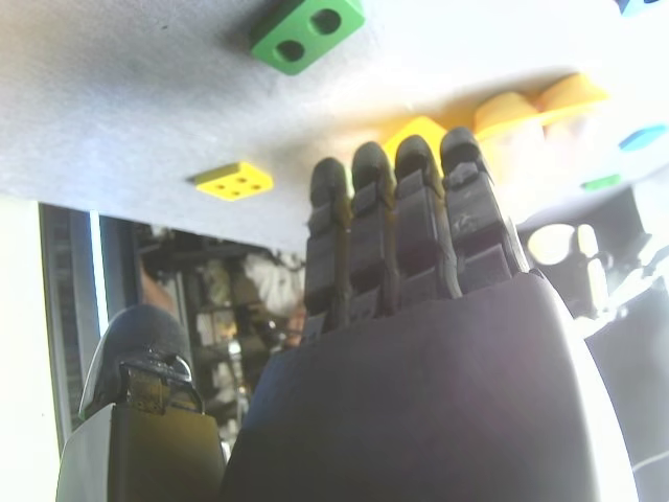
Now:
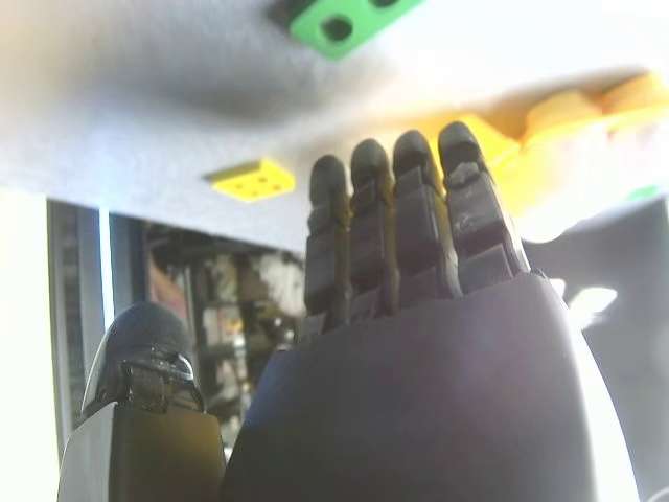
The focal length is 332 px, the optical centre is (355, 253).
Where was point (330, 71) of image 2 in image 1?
[292, 83]
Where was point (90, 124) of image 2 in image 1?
[83, 134]
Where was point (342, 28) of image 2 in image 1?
[295, 51]
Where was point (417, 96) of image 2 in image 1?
[373, 101]
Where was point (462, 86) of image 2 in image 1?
[412, 91]
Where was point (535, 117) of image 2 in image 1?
[481, 116]
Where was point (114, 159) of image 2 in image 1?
[105, 165]
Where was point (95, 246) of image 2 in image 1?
[87, 249]
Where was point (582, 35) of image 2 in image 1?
[509, 44]
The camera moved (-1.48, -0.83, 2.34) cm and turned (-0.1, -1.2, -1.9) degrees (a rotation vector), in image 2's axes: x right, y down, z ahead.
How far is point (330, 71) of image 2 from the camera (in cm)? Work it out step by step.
Match in image 1: (292, 83)
Lens distortion: small
Corrected for the turn = (292, 83) rotated by (0.1, 1.2, 1.9) degrees = (305, 81)
Disparity in x = 305 - 330 = -25 px
Pixels from centre = 305 - 355 = -50 px
Depth = (focal length * move right - pixels from centre * move ahead) / disparity = (332 * (-1.48) - (-50) * 2.34) / (-25) = (-491.36 - (-117)) / (-25) = -374.36 / (-25) = 15.0 cm
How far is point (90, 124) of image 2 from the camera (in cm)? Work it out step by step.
Match in image 1: (83, 134)
Lens distortion: too large to triangulate
Depth by eye ≈ 15.7 cm
